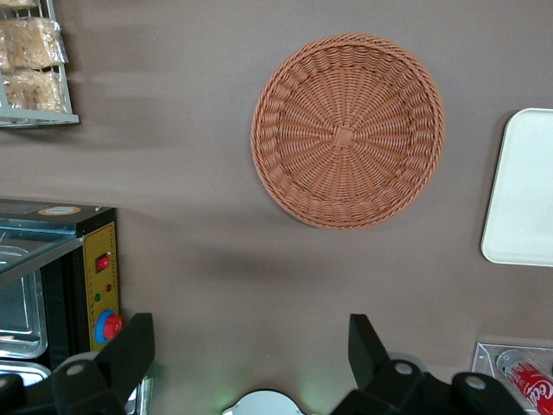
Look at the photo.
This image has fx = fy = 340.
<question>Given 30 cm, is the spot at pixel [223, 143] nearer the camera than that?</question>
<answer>No.</answer>
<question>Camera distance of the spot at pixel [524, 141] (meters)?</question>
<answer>0.552 m.</answer>
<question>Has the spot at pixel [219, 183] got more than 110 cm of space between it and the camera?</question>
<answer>No.</answer>
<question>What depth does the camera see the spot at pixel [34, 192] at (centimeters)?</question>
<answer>61.4 cm.</answer>
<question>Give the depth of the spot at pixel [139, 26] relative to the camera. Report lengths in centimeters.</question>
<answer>54.0 cm.</answer>
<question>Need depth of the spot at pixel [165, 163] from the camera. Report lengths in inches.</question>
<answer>23.2 in.</answer>
